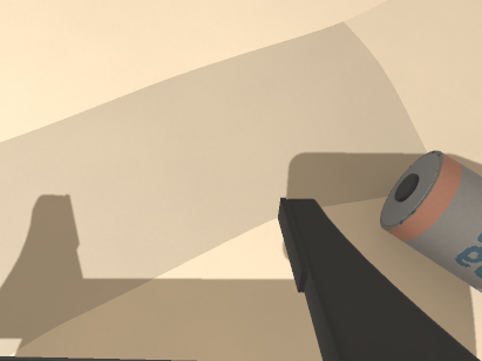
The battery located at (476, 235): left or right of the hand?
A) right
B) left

A) right

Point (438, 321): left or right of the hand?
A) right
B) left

A) right

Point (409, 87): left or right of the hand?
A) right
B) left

A) right

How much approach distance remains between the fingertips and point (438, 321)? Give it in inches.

0.2 in.

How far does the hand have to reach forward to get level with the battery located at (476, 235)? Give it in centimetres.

0.7 cm.

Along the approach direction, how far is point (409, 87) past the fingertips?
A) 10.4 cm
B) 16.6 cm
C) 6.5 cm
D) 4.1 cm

C) 6.5 cm

